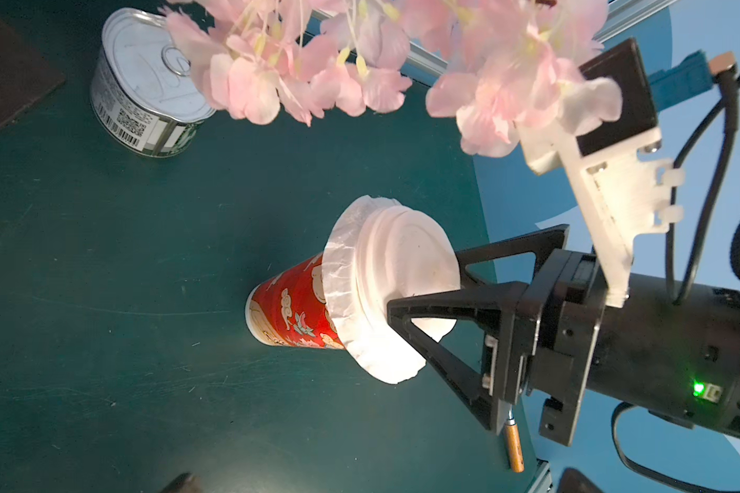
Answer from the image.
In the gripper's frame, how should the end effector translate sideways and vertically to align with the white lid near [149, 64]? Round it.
left by 6 inches and up by 4 inches
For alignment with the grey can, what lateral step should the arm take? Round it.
left by 6 inches
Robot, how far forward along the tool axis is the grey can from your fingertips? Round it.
8 inches
